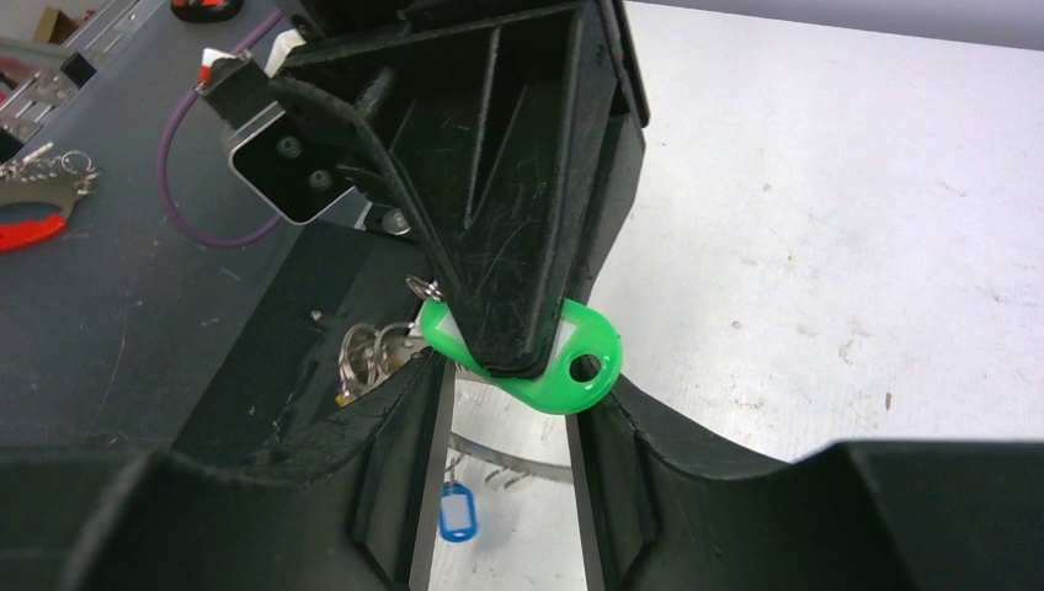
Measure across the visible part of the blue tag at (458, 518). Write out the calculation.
Physical size ≈ 3.8 cm
Edge pixels: (458, 482), (458, 542)
Size in the image = 542 - 482 = 60 px
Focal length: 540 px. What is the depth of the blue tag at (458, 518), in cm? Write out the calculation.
Distance = focal length · physical size / size in the image = 540 · 3.8 / 60 = 34.2 cm
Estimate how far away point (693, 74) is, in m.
0.53
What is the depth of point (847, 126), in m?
0.48
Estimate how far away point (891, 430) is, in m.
0.35
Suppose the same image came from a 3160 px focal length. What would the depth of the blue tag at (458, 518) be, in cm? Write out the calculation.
Distance = focal length · physical size / size in the image = 3160 · 3.8 / 60 = 200.1 cm
